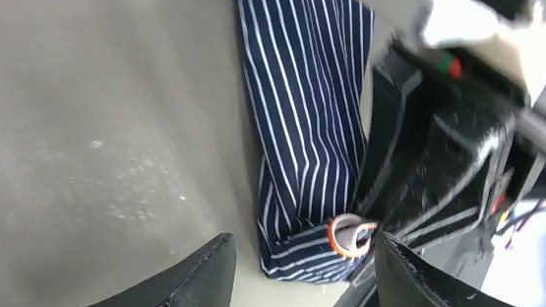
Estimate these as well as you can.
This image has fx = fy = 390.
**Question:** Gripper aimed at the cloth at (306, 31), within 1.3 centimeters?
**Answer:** No

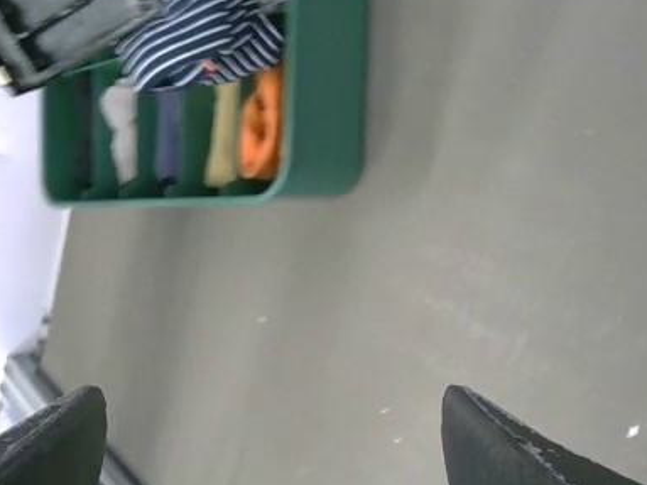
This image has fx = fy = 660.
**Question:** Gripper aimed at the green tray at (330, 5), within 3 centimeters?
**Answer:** No

